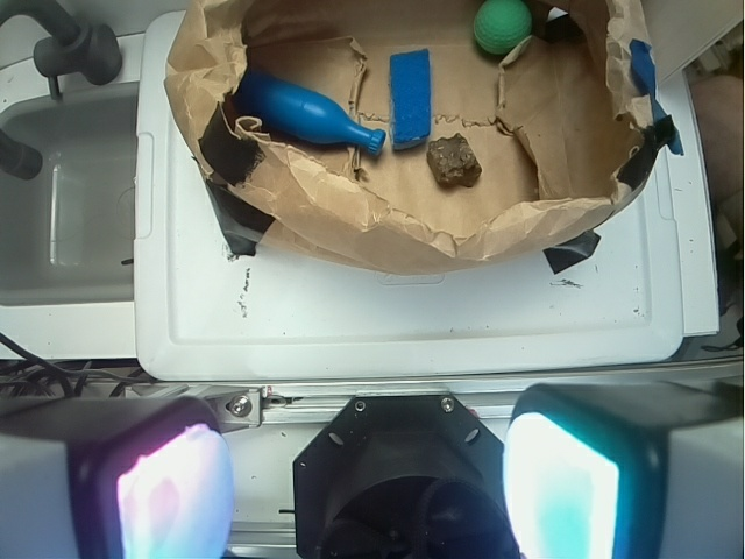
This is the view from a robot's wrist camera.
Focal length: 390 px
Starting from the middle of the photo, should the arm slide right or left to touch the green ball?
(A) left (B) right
(B) right
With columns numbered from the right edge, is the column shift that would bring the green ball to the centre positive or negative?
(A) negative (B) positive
(B) positive
